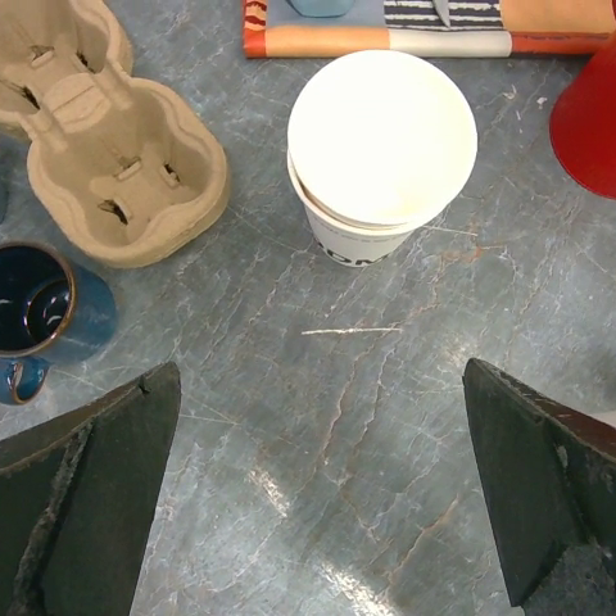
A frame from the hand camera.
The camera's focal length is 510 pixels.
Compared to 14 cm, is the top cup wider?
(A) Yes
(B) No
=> (B)
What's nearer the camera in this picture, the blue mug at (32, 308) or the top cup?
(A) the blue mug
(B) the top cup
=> (B)
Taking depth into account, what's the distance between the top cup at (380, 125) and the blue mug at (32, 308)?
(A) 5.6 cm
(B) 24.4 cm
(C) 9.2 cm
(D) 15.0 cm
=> (B)
